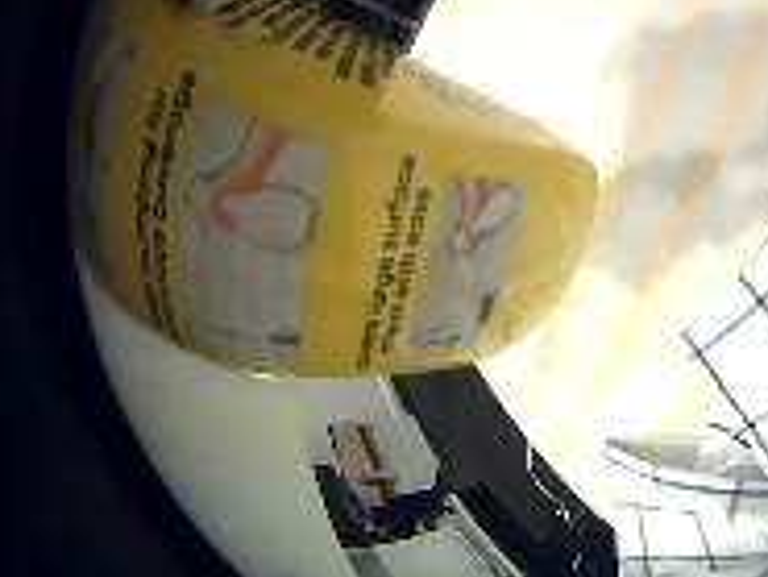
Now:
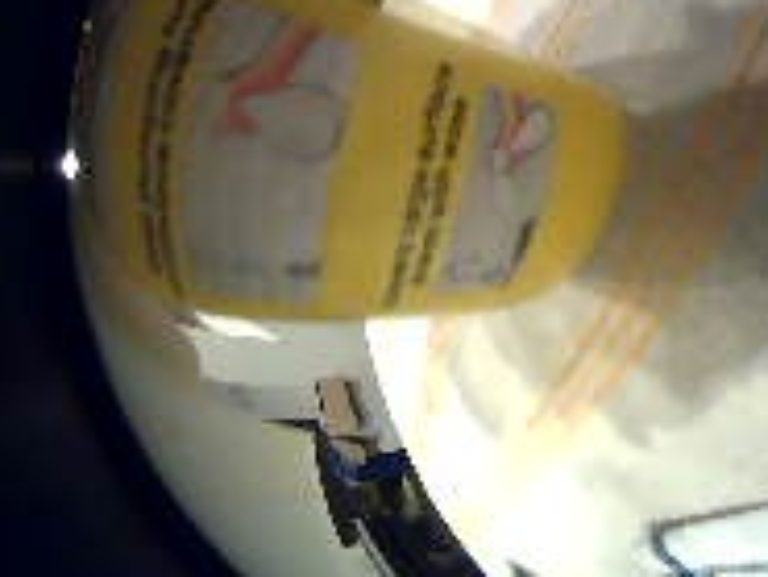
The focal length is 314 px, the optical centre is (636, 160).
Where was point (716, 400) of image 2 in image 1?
[700, 273]
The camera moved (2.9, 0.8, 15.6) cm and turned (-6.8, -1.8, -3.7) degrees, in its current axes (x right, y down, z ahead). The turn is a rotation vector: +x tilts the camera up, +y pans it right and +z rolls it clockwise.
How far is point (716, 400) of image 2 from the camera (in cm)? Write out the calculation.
Match in image 1: (700, 273)
Lens distortion: too large to triangulate
Depth ≈ 4.9 cm
